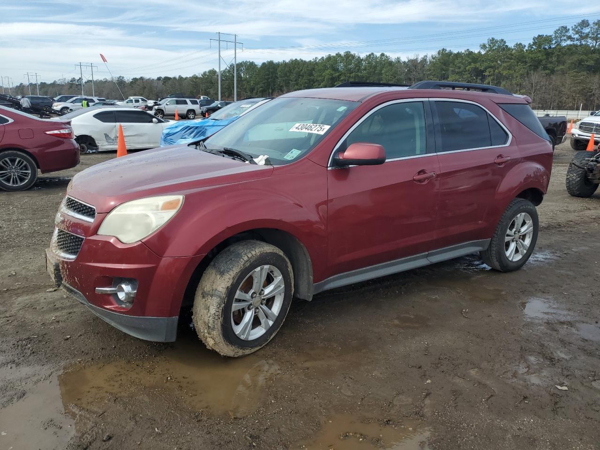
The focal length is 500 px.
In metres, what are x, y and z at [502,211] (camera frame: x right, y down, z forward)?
(1.98, -0.14, 4.86)

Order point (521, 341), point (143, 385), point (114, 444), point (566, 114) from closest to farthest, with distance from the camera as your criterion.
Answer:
point (114, 444) → point (143, 385) → point (521, 341) → point (566, 114)

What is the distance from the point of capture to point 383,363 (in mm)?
3338

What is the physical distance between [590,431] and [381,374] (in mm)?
1183

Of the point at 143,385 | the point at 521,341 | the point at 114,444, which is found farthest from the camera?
the point at 521,341

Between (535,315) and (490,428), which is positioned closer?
(490,428)

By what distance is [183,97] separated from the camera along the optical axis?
4816 cm

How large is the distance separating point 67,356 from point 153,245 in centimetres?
110

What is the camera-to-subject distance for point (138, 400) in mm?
2859

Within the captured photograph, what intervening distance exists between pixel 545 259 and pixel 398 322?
8.87 feet

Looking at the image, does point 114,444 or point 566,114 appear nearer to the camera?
point 114,444

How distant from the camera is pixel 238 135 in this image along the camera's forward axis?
425cm

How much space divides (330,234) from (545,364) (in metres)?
1.72

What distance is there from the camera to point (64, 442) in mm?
2496

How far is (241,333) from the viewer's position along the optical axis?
10.7 feet

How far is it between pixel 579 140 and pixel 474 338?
16.8 metres

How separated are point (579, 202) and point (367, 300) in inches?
268

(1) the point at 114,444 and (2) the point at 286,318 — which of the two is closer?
(1) the point at 114,444

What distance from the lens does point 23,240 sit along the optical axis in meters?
5.81

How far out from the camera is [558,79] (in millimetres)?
67500

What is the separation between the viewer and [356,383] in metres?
3.09

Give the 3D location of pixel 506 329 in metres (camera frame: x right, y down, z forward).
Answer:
(1.63, 0.83, 3.92)

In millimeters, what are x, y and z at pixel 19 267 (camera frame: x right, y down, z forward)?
(-2753, 417, 4883)
